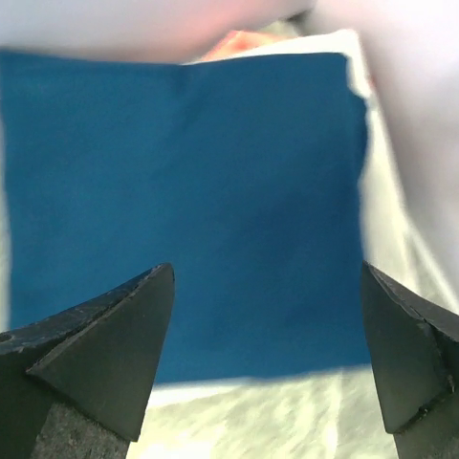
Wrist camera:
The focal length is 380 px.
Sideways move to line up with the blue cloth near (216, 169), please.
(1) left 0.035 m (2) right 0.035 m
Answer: 1
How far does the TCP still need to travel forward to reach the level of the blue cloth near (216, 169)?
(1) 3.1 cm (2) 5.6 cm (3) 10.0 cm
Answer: 3
